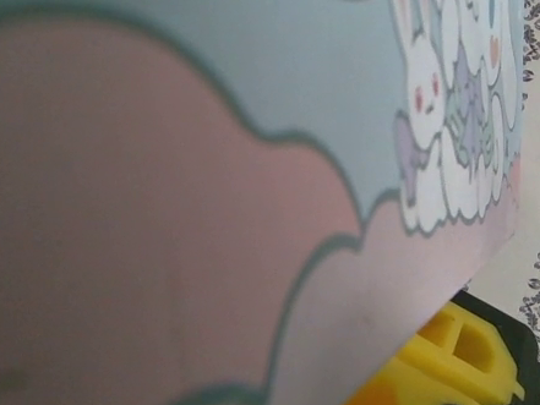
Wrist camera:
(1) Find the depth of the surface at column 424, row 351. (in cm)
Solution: approximately 12.3 cm
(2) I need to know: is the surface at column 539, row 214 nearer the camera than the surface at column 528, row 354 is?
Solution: no
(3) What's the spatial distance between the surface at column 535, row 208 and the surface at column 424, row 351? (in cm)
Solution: approximately 52.8 cm
